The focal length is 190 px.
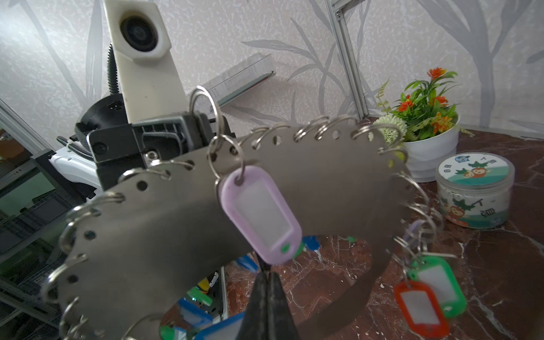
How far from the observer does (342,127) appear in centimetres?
8.9

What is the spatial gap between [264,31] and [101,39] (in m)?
0.487

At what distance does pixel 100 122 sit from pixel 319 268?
1.360 ft

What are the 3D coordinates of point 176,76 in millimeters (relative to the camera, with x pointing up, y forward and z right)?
(71, 152, -70)

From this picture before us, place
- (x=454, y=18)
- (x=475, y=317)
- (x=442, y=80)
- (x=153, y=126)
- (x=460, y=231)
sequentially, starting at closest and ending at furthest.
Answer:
(x=153, y=126) → (x=475, y=317) → (x=460, y=231) → (x=442, y=80) → (x=454, y=18)

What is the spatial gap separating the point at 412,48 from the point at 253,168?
2.275ft

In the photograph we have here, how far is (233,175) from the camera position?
7.4cm

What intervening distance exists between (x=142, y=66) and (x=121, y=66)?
0.013 metres

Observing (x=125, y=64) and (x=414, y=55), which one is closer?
(x=125, y=64)

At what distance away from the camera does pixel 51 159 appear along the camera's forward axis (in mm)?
318

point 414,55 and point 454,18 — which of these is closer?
point 454,18

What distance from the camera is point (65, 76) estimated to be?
1.810 feet

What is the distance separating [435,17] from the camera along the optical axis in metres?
0.453

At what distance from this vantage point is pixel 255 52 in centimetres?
66.4

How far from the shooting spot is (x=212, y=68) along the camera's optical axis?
25.36 inches

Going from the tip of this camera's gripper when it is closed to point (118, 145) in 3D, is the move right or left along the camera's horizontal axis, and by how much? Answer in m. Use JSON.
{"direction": "left", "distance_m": 0.096}

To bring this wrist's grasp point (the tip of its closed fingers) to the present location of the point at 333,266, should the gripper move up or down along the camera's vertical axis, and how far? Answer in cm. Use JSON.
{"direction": "down", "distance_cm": 12.8}

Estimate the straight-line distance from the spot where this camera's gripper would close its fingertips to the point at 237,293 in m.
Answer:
0.418

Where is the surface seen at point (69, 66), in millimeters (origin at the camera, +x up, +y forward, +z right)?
(283, 547, -559)

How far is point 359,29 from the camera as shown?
2.112 ft

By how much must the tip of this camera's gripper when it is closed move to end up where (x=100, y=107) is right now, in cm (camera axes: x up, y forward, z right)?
(11.0, 9.4, -16.2)

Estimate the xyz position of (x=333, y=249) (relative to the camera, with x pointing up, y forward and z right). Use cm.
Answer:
(-15.8, 41.2, 14.7)

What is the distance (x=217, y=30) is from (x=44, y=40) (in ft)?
1.520

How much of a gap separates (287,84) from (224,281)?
0.646 metres

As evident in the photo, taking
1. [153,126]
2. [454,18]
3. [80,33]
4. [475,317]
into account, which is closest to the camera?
[153,126]

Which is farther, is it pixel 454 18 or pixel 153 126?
pixel 454 18

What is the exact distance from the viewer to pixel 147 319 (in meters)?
0.083
